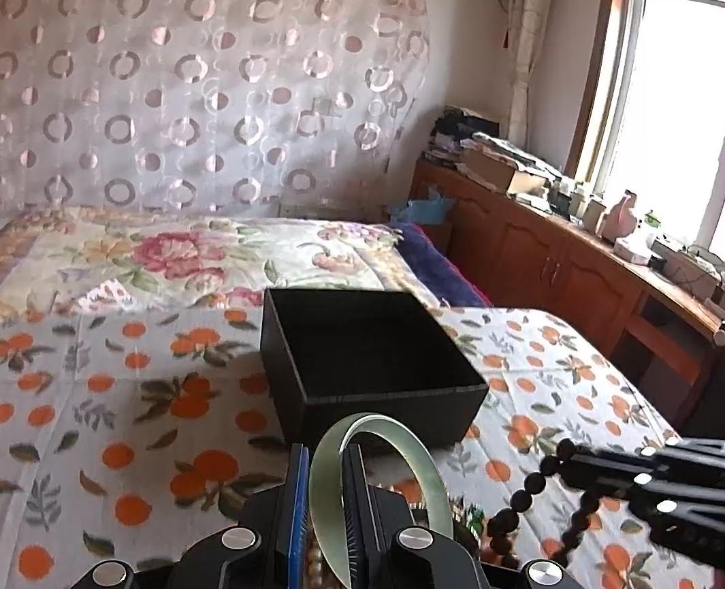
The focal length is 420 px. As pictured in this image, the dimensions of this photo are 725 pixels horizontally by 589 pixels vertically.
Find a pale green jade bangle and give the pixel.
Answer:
(385, 427)

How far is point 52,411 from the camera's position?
0.220 metres

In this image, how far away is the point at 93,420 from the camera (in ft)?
0.741

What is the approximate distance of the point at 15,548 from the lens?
0.426 feet

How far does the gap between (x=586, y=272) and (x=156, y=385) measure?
4.938 feet

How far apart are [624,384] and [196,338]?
47.8cm

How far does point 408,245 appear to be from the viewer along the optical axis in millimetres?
1491

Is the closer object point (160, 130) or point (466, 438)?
point (466, 438)

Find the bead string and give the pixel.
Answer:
[523, 491]

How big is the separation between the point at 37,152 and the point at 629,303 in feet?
8.475

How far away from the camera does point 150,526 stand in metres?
0.175

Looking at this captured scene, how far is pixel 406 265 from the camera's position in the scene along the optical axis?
4.485 feet

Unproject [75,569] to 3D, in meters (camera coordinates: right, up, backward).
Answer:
(-0.142, -0.132, -0.137)

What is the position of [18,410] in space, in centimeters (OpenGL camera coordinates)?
(-23.8, -7.2, -20.9)

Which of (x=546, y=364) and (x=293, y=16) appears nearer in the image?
(x=546, y=364)

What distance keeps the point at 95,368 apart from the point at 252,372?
0.412 feet

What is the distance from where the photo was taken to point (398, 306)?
1.174 ft

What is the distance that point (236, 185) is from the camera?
2.050 meters

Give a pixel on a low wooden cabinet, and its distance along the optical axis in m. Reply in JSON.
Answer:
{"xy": [564, 257], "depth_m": 1.497}

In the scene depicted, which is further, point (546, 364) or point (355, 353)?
point (546, 364)
